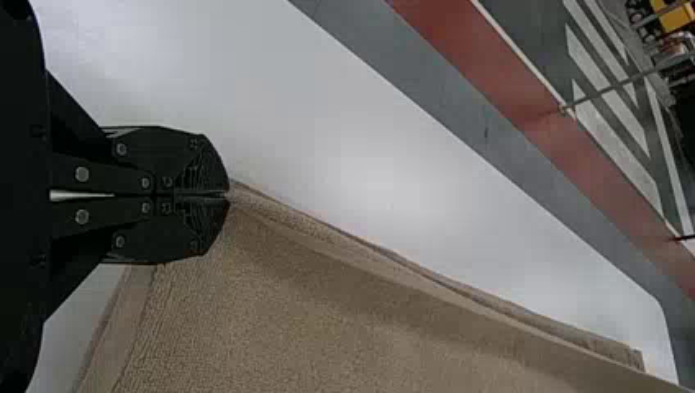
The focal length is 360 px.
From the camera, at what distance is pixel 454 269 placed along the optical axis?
0.383m

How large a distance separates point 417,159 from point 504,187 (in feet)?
0.578

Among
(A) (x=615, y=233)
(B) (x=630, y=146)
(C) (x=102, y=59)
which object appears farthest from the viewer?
(B) (x=630, y=146)

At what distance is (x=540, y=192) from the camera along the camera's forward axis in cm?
240.4

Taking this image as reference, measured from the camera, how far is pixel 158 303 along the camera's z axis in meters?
0.206

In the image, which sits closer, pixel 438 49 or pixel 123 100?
pixel 123 100

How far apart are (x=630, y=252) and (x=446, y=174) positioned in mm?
3695

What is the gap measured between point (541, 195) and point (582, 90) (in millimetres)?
2042

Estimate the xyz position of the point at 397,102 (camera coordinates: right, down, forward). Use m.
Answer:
(0.056, -0.104, 0.399)

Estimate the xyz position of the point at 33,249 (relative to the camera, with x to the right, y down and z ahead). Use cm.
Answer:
(-8.4, 1.5, 9.5)

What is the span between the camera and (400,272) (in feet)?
1.066

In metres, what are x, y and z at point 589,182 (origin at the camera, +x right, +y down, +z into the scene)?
(2.085, -0.108, 3.038)

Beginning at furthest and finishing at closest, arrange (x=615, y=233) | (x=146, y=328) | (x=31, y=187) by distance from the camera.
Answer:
(x=615, y=233) → (x=146, y=328) → (x=31, y=187)

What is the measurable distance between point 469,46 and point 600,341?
7.552 ft

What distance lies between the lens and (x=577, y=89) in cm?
360.5

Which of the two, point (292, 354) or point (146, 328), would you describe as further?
point (292, 354)

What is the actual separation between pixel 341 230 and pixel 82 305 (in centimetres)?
18.2

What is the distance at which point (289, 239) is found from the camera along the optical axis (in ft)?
0.879

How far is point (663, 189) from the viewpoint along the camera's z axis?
179.96 inches

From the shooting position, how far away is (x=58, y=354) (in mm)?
178

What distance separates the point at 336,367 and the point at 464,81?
2.254 metres

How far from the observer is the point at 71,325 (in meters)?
0.184

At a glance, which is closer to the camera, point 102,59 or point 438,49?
point 102,59
